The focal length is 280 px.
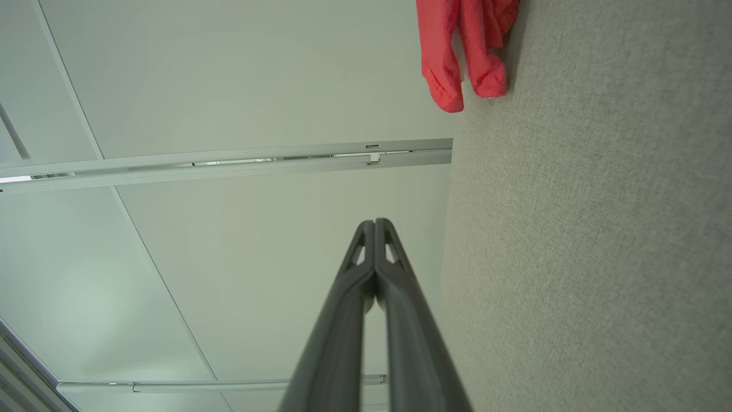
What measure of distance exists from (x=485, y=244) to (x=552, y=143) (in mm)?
121

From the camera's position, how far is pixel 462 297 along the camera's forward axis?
34.0cm

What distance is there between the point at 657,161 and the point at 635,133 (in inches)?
0.60

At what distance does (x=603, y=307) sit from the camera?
0.143 metres

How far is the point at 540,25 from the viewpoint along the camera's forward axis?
163 millimetres

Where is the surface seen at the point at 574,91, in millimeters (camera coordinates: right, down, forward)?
(110, -59, 144)

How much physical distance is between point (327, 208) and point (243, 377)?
0.774 meters

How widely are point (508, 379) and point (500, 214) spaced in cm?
15.0

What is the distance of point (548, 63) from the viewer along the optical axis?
16.0 cm

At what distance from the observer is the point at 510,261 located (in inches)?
8.65

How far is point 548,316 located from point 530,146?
113 millimetres

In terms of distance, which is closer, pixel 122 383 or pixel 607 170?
pixel 607 170

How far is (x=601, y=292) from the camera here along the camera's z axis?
0.143 m

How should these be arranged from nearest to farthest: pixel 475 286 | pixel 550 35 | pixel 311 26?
pixel 550 35 < pixel 475 286 < pixel 311 26

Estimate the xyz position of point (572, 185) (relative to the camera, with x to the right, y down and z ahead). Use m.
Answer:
(0.114, -0.011, 0.153)

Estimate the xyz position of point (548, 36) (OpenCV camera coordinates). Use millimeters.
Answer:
(105, -96, 158)

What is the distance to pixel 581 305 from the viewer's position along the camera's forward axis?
0.157m

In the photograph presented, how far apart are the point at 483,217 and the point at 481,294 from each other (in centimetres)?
8.1

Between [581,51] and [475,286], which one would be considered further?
[475,286]

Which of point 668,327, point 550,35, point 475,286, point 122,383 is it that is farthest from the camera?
point 122,383

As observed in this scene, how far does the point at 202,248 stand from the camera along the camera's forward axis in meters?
0.749

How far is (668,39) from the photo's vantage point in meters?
0.099

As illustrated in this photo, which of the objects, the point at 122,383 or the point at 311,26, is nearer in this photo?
the point at 311,26
